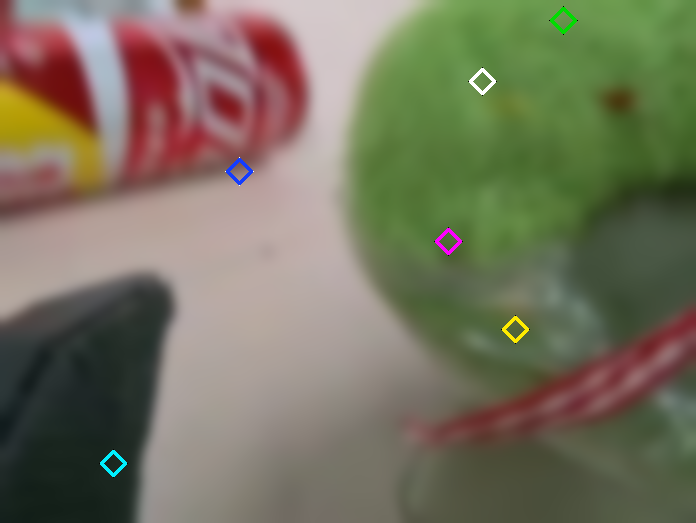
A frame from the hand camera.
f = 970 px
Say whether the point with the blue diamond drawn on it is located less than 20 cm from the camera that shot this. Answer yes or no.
No.

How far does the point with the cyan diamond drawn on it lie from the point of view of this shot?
Around 8.8 cm.

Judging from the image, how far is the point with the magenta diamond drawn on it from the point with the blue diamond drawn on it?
Around 29.1 cm.

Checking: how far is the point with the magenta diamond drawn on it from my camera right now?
Around 10.1 cm.

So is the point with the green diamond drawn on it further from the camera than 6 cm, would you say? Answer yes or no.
Yes.

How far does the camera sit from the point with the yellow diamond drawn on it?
Around 10.2 cm.

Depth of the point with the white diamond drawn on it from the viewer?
Around 9.8 cm.

